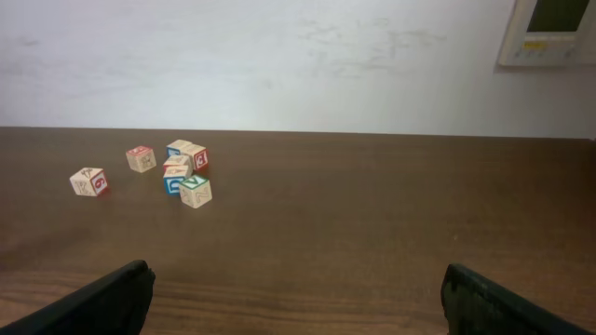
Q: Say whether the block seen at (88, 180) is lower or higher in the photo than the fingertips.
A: higher
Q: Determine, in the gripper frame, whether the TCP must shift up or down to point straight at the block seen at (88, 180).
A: down
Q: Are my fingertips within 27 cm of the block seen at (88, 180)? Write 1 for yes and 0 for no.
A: 0
